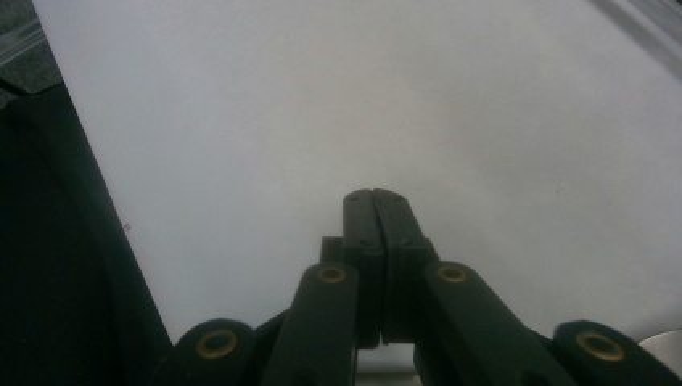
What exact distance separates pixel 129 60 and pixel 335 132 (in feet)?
0.364

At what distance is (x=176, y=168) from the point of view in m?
0.152

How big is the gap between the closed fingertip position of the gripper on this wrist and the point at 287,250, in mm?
42

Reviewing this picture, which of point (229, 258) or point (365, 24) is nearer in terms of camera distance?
point (229, 258)

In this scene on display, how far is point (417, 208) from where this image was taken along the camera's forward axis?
13.6 cm

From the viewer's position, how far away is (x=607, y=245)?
125mm

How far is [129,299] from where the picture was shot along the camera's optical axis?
141mm

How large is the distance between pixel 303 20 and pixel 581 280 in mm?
159

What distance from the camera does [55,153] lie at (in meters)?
0.175

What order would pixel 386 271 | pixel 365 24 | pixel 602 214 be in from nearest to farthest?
pixel 386 271
pixel 602 214
pixel 365 24

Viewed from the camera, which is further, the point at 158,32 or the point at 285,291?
the point at 158,32

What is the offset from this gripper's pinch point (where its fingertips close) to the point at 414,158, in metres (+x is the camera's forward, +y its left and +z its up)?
(0.029, -0.021, 0.021)

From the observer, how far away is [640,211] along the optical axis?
0.417ft

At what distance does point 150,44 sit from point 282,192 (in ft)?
0.344

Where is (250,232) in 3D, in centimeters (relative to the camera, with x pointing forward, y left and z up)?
(14.1, 3.6, -1.6)

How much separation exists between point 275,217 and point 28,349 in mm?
112

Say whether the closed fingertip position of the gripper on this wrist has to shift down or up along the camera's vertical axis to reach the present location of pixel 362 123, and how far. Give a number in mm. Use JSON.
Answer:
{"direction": "up", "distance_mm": 36}

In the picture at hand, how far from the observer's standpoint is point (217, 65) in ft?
0.536

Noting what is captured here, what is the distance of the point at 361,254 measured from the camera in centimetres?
7.7

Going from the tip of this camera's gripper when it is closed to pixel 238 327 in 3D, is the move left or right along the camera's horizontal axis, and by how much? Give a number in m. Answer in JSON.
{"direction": "left", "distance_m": 0.026}

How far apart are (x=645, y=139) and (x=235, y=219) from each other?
0.164 metres

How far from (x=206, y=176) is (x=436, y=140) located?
0.320 feet

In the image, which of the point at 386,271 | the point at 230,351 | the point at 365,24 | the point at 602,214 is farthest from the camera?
the point at 365,24

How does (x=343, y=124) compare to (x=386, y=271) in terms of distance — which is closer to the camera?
(x=386, y=271)

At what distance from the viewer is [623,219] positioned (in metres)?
0.127

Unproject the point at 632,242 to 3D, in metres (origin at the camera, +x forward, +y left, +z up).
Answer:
(0.125, -0.105, -0.018)

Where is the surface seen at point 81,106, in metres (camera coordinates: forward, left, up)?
(0.167, 0.124, 0.041)
